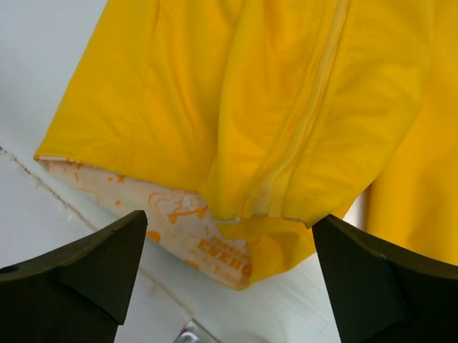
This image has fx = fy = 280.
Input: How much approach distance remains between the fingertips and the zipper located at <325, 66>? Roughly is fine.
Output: Approx. 10 cm
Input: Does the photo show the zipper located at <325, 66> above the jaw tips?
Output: Yes
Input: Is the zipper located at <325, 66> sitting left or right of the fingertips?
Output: Right
